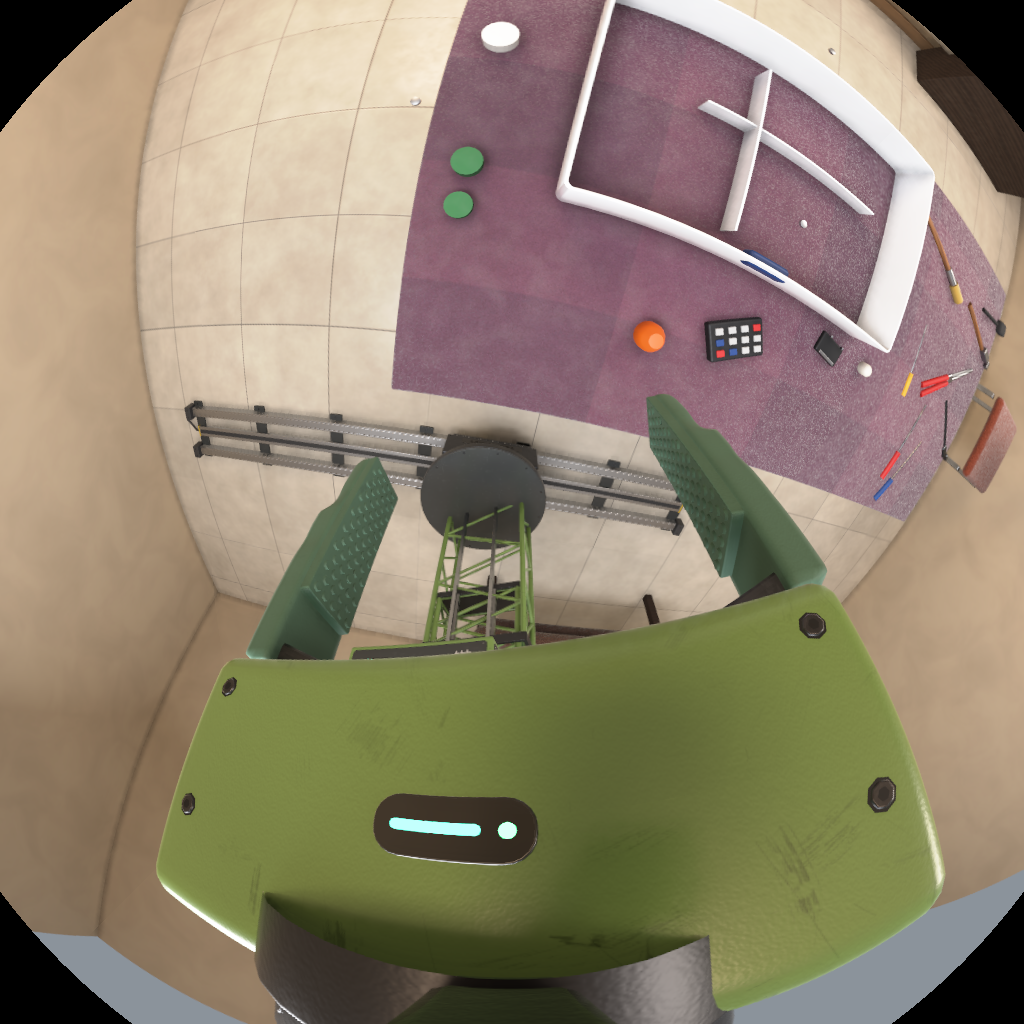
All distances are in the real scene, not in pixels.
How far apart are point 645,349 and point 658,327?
1.87 inches

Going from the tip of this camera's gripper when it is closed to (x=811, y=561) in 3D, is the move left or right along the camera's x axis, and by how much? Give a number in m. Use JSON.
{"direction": "right", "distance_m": 0.057}

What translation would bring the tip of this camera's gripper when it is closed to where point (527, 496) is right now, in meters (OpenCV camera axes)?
(0.059, -0.035, 1.316)

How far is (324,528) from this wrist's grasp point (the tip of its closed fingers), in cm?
7.4

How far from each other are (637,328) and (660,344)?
5.4 centimetres

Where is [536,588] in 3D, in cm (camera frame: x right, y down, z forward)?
(14.1, 43.9, 217.4)

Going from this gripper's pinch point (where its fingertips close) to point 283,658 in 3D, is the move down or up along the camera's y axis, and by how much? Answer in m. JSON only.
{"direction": "down", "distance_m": 0.059}

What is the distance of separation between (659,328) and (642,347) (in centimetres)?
4.7

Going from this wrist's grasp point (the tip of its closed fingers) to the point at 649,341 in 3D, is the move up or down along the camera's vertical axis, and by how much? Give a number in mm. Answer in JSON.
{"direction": "up", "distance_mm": 268}

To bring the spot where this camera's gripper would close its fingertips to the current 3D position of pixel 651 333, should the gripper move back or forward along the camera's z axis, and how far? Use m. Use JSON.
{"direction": "forward", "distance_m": 0.434}

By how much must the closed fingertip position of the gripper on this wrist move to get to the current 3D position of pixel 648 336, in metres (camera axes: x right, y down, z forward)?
(0.233, -0.276, 0.437)

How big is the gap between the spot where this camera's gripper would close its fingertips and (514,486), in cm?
129.1

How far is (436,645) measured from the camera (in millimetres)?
779

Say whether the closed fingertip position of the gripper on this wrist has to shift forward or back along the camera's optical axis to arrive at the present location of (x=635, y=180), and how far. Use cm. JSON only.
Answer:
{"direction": "forward", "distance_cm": 30.3}

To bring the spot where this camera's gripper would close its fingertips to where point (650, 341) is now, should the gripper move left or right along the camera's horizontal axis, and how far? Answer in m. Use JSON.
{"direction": "right", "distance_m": 0.236}

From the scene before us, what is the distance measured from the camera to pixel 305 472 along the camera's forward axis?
169.6 cm

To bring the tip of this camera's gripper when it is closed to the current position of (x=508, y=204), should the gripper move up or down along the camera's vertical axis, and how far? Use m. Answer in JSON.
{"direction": "up", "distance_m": 0.478}

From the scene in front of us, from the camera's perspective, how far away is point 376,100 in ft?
2.371

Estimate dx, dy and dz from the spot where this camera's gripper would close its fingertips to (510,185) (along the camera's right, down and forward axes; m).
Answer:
(-0.003, -0.506, 0.321)

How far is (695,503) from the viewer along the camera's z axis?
0.098 m
